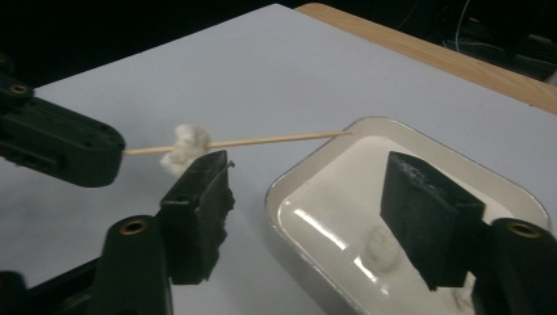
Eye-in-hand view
is there a white tray here
=> yep
Is the point at 250,230 less than 0.5 m away from where the picture was taken?
=> yep
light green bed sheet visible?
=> nope
